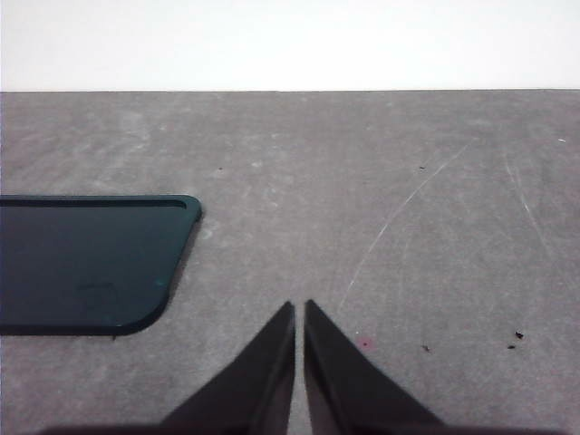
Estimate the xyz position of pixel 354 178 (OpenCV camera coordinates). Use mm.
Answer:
(61, -41, 434)

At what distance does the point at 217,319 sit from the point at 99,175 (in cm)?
25.9

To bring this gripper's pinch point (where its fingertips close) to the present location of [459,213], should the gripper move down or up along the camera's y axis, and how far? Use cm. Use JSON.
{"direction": "up", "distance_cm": 3.2}

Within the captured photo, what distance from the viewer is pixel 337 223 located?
36.4 centimetres

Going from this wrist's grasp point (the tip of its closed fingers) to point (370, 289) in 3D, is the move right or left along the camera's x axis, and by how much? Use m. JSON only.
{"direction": "right", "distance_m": 0.051}

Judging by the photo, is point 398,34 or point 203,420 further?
point 398,34

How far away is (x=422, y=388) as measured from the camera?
0.227 metres

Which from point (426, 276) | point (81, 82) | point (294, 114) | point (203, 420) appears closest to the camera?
point (203, 420)

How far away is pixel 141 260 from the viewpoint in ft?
1.045

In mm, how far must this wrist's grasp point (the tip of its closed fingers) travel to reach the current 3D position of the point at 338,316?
155

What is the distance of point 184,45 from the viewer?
0.648 metres

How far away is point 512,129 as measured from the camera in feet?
1.789

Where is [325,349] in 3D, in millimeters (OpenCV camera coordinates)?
(6, 30, 91)

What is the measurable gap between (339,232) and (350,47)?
410 mm

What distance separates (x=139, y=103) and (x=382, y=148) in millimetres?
389

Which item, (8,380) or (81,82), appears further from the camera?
(81,82)

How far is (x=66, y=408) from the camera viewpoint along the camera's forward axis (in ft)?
0.720

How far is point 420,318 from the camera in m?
0.270

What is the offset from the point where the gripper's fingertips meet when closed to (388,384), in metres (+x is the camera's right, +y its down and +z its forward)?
(0.016, 0.002, -0.046)

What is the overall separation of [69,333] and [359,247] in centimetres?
21.5

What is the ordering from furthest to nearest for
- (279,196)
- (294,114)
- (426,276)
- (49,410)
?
(294,114), (279,196), (426,276), (49,410)

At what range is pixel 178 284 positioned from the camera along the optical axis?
0.982 ft

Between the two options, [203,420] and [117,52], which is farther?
[117,52]

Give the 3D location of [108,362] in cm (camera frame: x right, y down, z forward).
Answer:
(-11.2, 8.7, 24.4)

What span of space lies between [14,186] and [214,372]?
329 mm

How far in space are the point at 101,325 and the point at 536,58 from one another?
2.352ft

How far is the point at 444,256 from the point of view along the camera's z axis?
32.3 centimetres
